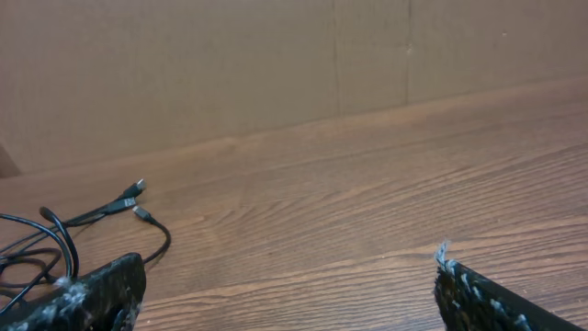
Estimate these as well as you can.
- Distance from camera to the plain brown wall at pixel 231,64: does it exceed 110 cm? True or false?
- false
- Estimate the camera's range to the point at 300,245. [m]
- 0.329 m
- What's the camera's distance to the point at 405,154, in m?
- 0.462 m
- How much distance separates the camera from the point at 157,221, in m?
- 0.404 m
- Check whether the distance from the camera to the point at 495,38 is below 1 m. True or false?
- true
